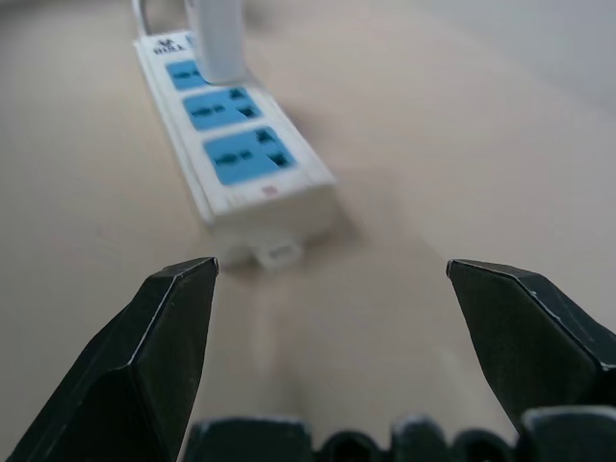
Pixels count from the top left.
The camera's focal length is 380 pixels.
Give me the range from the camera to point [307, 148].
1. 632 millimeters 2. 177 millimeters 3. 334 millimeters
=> 2. 177 millimeters
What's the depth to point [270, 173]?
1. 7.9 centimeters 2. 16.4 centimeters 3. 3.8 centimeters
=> 2. 16.4 centimeters
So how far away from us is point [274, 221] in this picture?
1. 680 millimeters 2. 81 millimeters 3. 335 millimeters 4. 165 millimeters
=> 4. 165 millimeters
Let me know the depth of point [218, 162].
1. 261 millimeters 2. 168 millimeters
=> 2. 168 millimeters
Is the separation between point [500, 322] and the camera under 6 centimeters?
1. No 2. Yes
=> 1. No
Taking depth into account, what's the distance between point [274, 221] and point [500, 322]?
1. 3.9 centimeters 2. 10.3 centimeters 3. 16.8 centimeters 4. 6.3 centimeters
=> 2. 10.3 centimeters
